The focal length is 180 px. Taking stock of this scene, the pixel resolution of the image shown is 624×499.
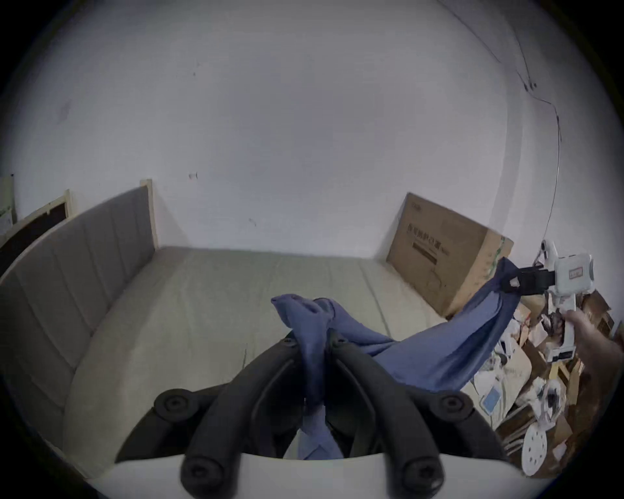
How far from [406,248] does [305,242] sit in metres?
0.64

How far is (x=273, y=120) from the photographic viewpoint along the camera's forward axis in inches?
28.59

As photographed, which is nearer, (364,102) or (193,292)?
(193,292)

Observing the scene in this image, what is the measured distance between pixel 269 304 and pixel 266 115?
845 mm

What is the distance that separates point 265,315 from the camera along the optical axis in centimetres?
60.9

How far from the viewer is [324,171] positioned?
898 mm

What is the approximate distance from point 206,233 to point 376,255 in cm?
107.8

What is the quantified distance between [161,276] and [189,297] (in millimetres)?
218

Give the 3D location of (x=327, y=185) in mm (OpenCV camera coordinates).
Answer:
(77, -344, 934)

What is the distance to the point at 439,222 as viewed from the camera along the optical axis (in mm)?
842

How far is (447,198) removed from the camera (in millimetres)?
1130

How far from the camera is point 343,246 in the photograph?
1125 millimetres

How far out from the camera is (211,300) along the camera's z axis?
609 millimetres

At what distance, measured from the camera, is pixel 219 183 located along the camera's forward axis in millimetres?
809

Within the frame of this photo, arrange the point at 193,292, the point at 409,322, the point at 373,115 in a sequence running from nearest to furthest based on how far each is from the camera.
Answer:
the point at 193,292 → the point at 409,322 → the point at 373,115

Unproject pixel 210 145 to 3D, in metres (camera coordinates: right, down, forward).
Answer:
(-0.493, -0.507, 0.709)

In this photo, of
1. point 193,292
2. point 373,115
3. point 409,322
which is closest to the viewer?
point 193,292

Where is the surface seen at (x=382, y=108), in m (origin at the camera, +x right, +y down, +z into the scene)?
(0.384, -0.785, 0.775)

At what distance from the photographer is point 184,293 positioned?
59.5 centimetres

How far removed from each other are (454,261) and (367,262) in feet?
1.77

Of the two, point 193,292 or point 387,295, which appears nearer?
point 193,292

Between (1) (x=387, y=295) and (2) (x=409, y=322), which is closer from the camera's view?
(2) (x=409, y=322)

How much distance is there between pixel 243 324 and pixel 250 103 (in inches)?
37.30
